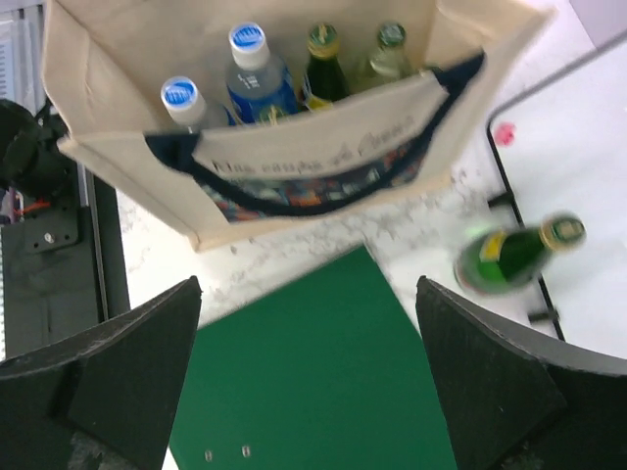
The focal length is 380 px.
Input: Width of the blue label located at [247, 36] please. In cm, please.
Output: Approximately 2.6 cm
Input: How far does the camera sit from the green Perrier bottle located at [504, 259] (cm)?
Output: Approximately 34.9 cm
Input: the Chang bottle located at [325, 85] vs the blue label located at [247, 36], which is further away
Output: The Chang bottle
